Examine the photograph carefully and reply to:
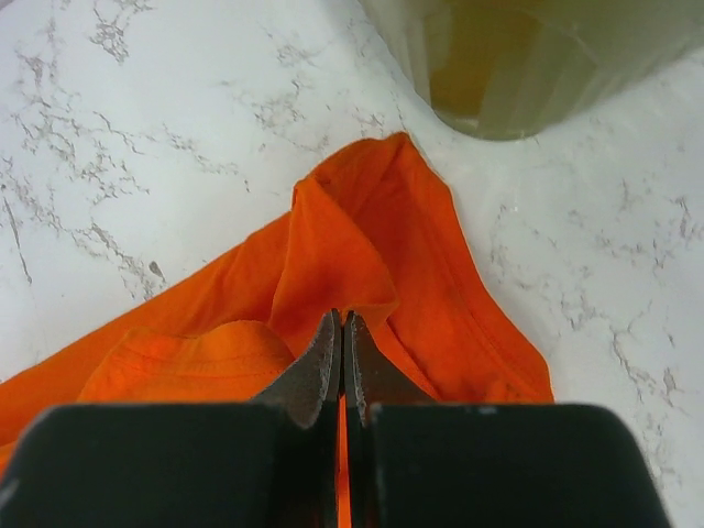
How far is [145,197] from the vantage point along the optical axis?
330 mm

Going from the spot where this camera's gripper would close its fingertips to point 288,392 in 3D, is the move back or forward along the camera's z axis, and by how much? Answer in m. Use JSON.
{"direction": "back", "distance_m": 0.066}

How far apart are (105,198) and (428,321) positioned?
27.1cm

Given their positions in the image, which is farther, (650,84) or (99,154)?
(99,154)

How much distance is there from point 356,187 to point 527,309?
12.4cm

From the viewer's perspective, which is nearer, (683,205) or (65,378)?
(683,205)

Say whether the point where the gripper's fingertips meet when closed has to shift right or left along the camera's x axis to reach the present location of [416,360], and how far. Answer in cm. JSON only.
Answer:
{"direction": "right", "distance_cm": 4.1}

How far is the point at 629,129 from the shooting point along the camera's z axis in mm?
248

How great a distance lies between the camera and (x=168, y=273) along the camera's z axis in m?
0.314

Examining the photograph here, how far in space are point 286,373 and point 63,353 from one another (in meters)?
0.310

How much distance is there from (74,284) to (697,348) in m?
0.416

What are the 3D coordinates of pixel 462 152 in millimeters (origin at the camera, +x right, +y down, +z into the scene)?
(71, -71, 271)

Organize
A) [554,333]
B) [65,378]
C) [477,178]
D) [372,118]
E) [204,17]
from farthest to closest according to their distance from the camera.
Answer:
1. [204,17]
2. [65,378]
3. [372,118]
4. [477,178]
5. [554,333]

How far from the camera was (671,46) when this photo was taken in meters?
0.209

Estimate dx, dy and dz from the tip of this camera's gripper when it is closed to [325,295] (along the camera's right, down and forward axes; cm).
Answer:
(-1.1, -0.5, 7.9)

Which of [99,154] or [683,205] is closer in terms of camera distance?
[683,205]

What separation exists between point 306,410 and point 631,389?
22.7 centimetres

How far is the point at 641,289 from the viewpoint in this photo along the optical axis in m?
0.234

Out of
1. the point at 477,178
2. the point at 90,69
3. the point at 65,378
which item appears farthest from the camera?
the point at 90,69

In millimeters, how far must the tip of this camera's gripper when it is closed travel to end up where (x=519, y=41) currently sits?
121

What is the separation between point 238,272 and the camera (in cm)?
28.8

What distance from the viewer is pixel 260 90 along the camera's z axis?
318mm

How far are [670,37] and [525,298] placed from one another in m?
0.141

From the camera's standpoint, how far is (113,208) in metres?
0.336

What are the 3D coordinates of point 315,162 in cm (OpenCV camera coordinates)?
(-2.4, -7.1, 29.7)

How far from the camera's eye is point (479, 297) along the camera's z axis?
244 mm

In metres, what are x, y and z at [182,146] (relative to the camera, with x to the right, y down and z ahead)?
(-0.129, -0.091, 0.328)
